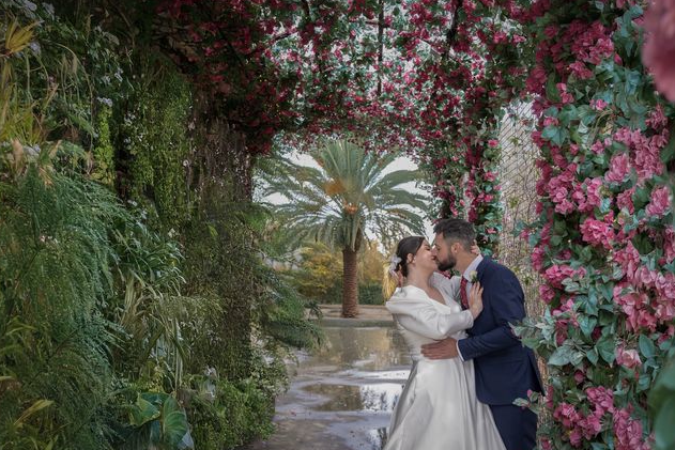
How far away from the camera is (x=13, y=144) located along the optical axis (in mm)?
2105

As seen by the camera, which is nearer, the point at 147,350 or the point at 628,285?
the point at 628,285

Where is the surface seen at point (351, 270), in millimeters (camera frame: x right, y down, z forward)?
(392, 1294, 19192)

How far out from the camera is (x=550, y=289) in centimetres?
257

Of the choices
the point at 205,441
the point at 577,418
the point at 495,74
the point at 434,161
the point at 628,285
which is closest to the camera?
the point at 628,285

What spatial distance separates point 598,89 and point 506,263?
13.4ft

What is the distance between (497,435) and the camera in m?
4.03

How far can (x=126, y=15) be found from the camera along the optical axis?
4.25 meters

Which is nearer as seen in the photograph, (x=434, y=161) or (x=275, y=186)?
(x=434, y=161)

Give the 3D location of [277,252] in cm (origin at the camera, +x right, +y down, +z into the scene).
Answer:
(-71, 33, 810)

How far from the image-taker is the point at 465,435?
4.03m

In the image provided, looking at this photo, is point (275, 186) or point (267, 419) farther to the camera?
point (275, 186)

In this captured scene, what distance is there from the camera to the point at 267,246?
7500 millimetres

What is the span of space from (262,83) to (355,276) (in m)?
13.1

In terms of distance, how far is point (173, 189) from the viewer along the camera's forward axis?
16.3ft

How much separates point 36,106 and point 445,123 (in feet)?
15.6

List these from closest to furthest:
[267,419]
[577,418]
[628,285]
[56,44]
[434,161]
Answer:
[628,285], [577,418], [56,44], [267,419], [434,161]

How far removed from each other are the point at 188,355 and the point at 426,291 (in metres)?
1.58

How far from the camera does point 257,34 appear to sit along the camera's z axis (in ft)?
17.3

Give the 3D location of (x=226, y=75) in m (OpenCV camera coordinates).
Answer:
(-0.93, -1.25, 5.71)

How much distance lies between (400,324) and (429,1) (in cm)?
249

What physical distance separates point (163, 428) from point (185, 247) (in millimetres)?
2202

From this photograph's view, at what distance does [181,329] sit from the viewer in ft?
14.0
